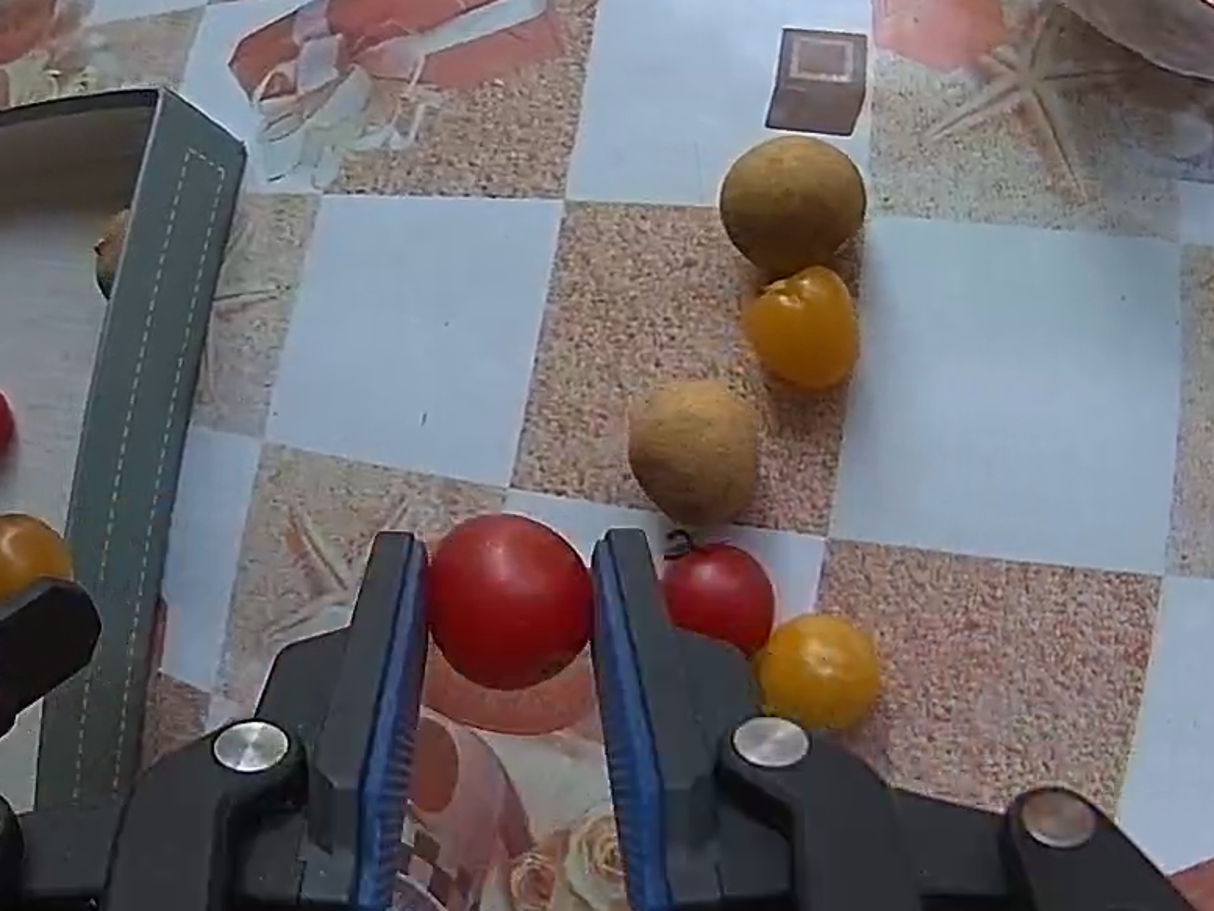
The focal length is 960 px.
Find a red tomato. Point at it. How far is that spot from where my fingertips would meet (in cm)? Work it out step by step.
Where the fingertips would meet: at (510, 587), depth ~ 12.9 cm
Red tomato: at (505, 583), depth ~ 11.7 cm
Forward = object depth - fingertip depth = 11.7 - 12.9 = -1.2 cm
Right of the fingertips ~ -0.1 cm
Down from the fingertips ~ -0.4 cm
Straight-line distance = sqrt(forward**2 + right**2 + down**2) = sqrt((-1.2)**2 + (-0.1)**2 + (-0.4)**2) = 1.3 cm
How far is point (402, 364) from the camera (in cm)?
21.7
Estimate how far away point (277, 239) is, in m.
0.243
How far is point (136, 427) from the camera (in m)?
0.220
